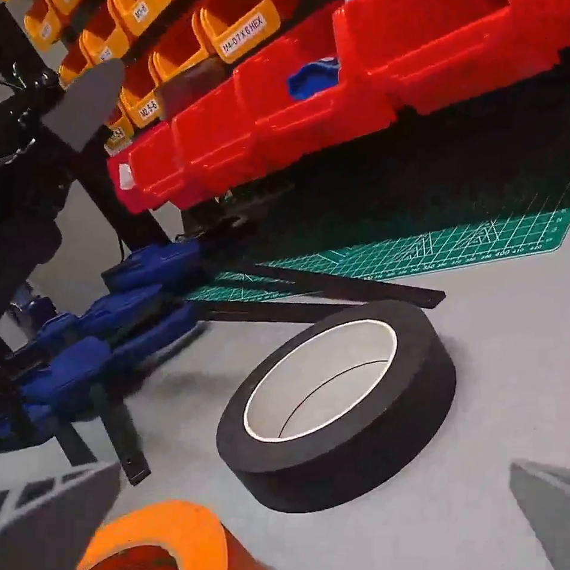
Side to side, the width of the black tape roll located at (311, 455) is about 10 cm.
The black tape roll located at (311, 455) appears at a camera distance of 22 cm.
